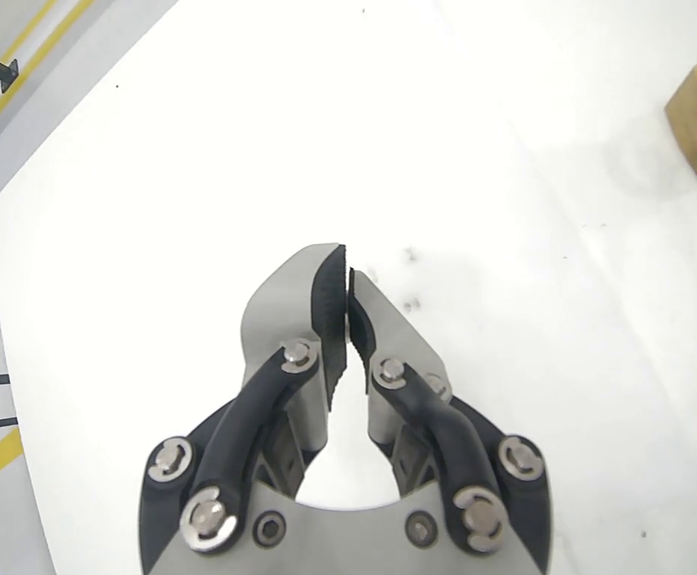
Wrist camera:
Between the point at (106, 448) and the point at (466, 163), which is at greater depth? The point at (106, 448)
camera to the point at (310, 95) distance pls 23.6 centimeters
The point at (310, 95) is how far from the point at (106, 448)? 29.7 centimeters
distance camera the point at (474, 362) 17.9 centimeters
What's the 3D distance the point at (45, 72) to the point at (545, 147)? 213.4 centimeters
Work out how far the point at (545, 147) is from the camera's viewpoint. 17.8 centimeters
What depth would a depth sensor at the camera report for the point at (169, 325)? 25.7 centimeters
Camera-to-point at (45, 72) range? 148.5 centimeters
